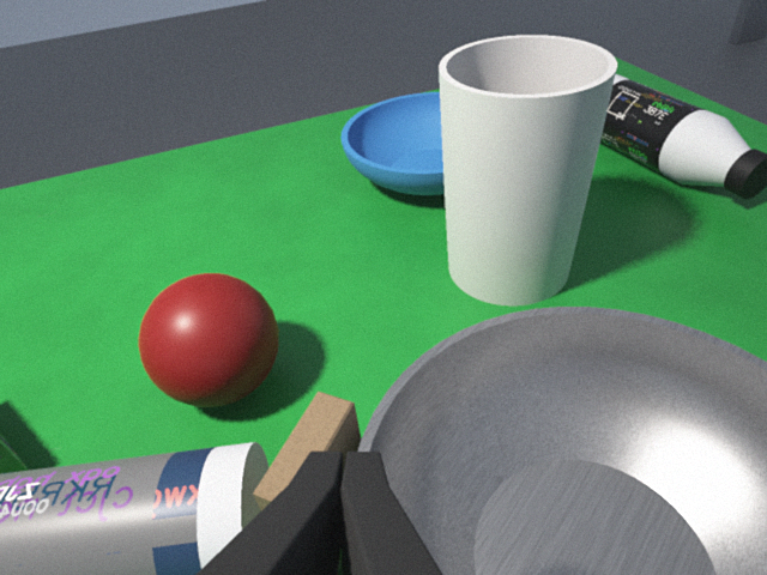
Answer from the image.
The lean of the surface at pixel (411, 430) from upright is 26°.
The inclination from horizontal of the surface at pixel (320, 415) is 0°.
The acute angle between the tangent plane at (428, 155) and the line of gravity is 89°.
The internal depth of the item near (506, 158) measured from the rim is 12.5 cm.
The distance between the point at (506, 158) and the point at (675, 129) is 19.5 cm.
